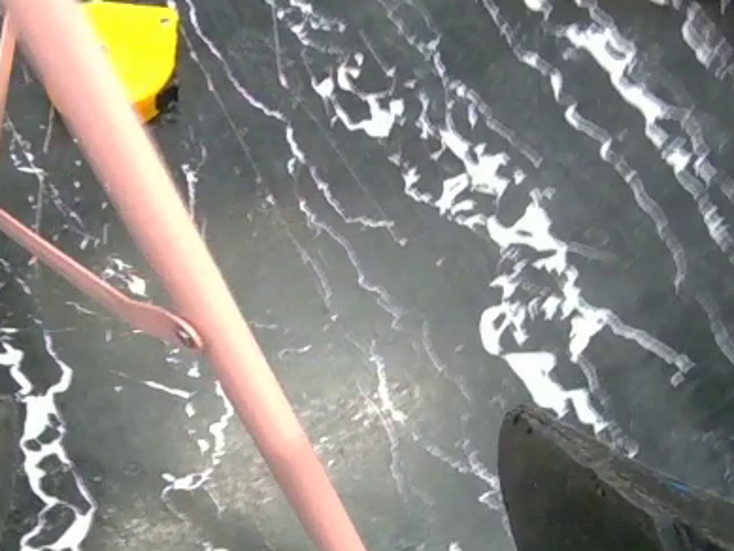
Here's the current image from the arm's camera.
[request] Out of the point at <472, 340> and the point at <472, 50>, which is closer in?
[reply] the point at <472, 340>
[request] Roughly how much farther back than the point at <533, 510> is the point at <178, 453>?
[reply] 6.4 inches
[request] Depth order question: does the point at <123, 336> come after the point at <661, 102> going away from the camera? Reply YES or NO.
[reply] NO
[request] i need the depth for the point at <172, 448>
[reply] 11.6 inches
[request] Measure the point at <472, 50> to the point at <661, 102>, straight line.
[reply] 3.6 inches
